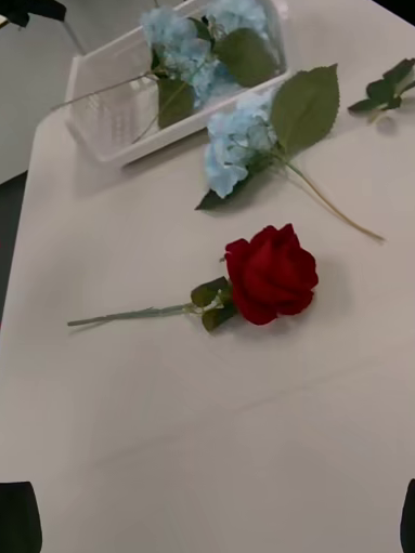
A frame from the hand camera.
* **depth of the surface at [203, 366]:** 0.430 m
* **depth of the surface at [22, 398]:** 0.504 m
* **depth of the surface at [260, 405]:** 0.381 m
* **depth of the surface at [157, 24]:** 0.715 m
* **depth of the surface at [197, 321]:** 0.467 m
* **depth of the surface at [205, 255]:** 0.526 m
